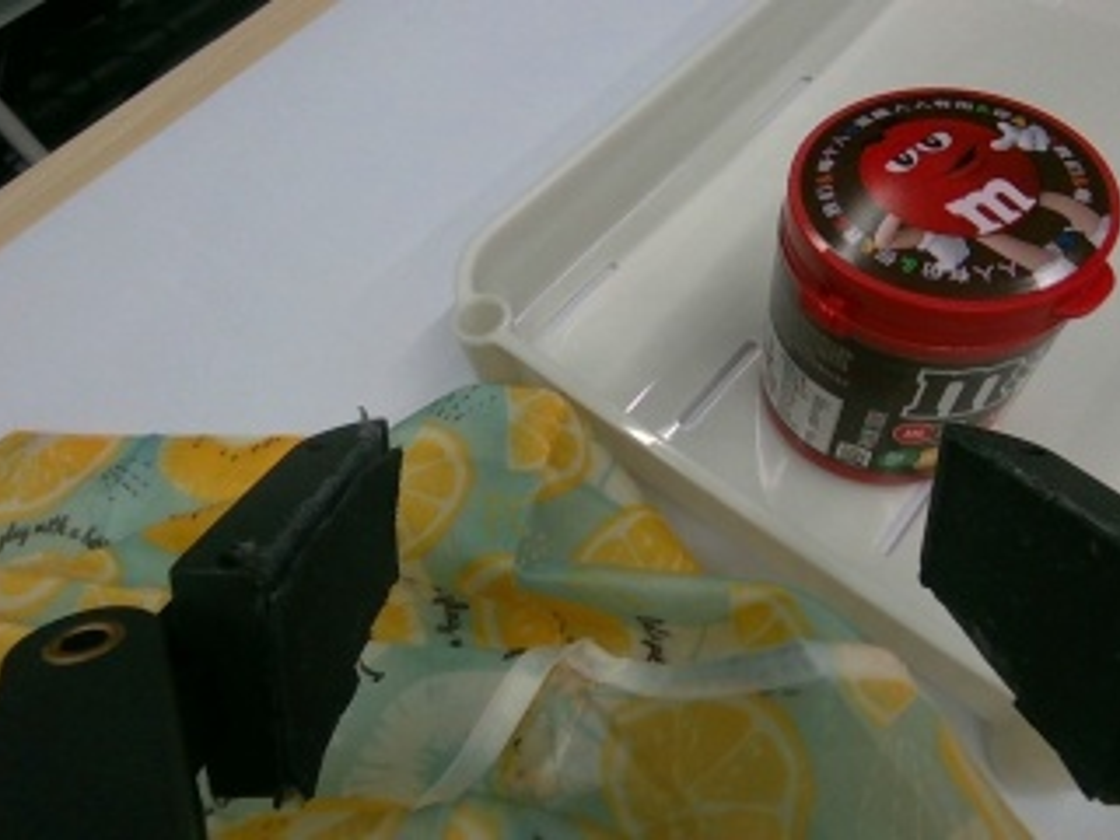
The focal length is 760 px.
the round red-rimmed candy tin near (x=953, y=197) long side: 9 cm.
